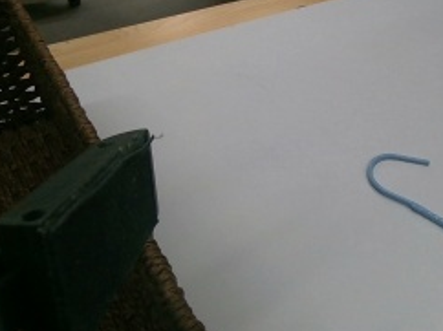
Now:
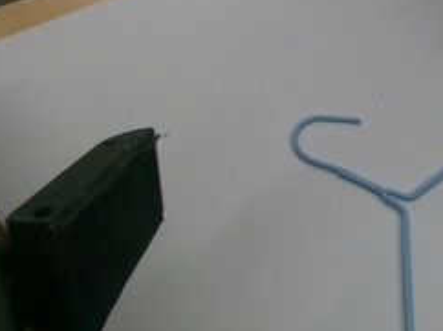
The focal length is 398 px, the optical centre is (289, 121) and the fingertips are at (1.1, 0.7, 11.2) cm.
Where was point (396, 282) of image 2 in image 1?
out of view
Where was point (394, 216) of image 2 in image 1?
out of view
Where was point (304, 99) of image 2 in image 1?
[377, 138]
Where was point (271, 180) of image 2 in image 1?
[350, 206]
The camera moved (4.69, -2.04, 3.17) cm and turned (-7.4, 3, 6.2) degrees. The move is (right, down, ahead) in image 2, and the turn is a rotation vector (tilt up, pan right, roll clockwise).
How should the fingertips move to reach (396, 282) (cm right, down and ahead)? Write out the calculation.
In image 1: out of view, so can't triangulate
Depth: about 23.1 cm
Right of the camera = (x - centre x) * depth / focal length = (396 - 289) * 23.1 / 398 = 6.2 cm
Down from the camera = (y - centre y) * depth / focal length = (282 - 121) * 23.1 / 398 = 9.3 cm
From the fingertips = (right, down, depth) - fingertips = (6.2, 9.3, 23.1) - (1.1, 0.7, 11.2) = (5.1, 8.6, 11.9) cm
Between the fingers? no
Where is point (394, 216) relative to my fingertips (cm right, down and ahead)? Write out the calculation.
In image 1: out of view, so can't triangulate
Depth: about 26.0 cm
Right of the camera = (x - centre x) * depth / focal length = (394 - 289) * 26.0 / 398 = 6.9 cm
Down from the camera = (y - centre y) * depth / focal length = (216 - 121) * 26.0 / 398 = 6.2 cm
From the fingertips = (right, down, depth) - fingertips = (6.9, 6.2, 26.0) - (1.1, 0.7, 11.2) = (5.8, 5.5, 14.8) cm
Between the fingers? no
